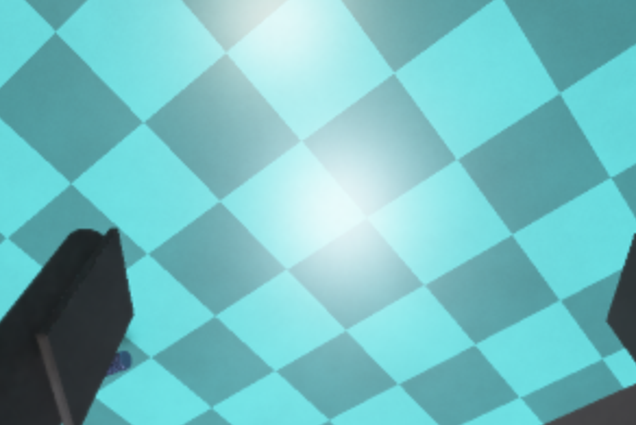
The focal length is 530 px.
Query: Across and up/down, how far is the spot at pixel (589, 7) from where the TCP is pointing, in millimeters? No need to be exact. Spell it out.
Result: right by seventy-one millimetres, up by thirty-seven millimetres
Query: lateral offset of the spot at pixel (329, 251) from the end effector's fingertips. (Unit: millimeters) No need to be exact. Spell it out.
Result: left by six millimetres
Query: Going 100 millimetres along the direction the fingers point: short of the spot at pixel (589, 7) still?
Result: no
Query: How far forward along the gripper's axis does the spot at pixel (329, 251) sit relative to the gripper's fingertips, in millimeters? No need to be exact. Spell it out.
Result: eighty-seven millimetres
